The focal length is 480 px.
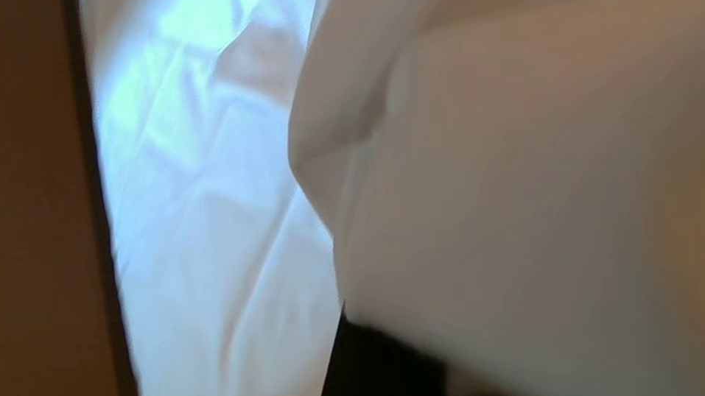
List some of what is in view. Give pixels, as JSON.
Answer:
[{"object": "duvet", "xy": [537, 157]}]

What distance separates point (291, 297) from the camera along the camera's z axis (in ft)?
1.211

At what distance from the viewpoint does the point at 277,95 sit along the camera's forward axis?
16.25 inches

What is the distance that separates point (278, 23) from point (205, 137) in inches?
4.97

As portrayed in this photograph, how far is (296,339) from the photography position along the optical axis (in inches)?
14.09

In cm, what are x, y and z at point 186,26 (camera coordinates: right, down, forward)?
(-17.0, -17.8, 50.3)

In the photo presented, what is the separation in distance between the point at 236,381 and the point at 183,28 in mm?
355

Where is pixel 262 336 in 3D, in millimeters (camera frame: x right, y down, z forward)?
(-69, 108, 376)

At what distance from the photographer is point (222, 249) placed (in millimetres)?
421

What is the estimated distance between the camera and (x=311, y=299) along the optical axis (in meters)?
0.359

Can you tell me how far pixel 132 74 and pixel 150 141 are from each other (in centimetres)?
9.8

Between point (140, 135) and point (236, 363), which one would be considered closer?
point (236, 363)

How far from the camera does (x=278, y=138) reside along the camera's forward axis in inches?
15.91

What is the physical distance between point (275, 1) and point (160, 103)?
16.9 cm

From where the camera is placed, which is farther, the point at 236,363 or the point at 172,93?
the point at 172,93

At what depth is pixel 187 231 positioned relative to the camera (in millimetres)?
452

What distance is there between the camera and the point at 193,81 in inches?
18.91
